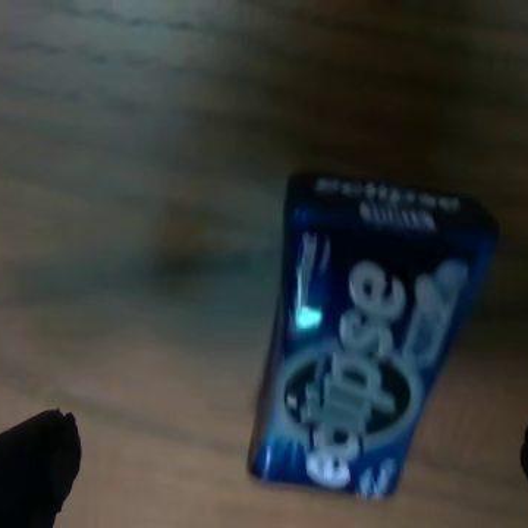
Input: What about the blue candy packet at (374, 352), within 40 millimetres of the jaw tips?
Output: yes
